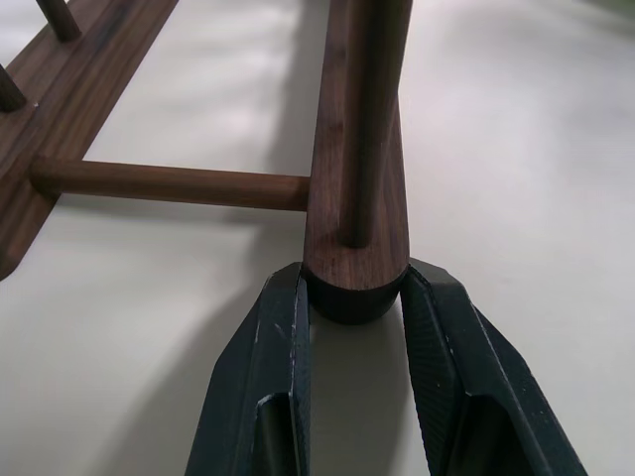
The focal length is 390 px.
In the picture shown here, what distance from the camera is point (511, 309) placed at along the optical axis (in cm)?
10.6

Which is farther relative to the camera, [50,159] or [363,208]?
[50,159]

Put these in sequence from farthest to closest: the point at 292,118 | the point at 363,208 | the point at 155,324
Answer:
the point at 292,118
the point at 155,324
the point at 363,208

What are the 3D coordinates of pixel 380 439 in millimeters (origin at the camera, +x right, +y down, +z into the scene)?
(14, 44, 87)

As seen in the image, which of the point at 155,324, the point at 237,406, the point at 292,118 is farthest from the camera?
the point at 292,118

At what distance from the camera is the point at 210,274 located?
0.366 feet

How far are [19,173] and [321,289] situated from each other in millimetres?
96

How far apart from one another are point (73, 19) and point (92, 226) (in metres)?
0.083

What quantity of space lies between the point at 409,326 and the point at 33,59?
155 mm

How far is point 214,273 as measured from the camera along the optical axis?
11.2 centimetres

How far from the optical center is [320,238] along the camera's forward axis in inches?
3.51

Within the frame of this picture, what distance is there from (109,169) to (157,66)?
83mm

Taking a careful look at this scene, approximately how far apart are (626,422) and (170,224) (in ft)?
0.432

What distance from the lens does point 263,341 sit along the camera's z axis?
67 mm

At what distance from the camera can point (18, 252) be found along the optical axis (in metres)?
0.115

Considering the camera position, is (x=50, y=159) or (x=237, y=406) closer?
(x=237, y=406)

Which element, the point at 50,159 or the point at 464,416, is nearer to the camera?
the point at 464,416

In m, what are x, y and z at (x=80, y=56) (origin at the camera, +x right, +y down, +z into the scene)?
(-0.084, -0.066, 0.139)

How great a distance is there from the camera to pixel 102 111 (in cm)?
14.7

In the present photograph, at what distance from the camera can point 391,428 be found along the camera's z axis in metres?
0.088

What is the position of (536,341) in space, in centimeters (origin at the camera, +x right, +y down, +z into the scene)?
(5.7, 2.6, 10.2)

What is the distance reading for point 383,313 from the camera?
0.331 feet

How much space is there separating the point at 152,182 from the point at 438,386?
8.7 centimetres
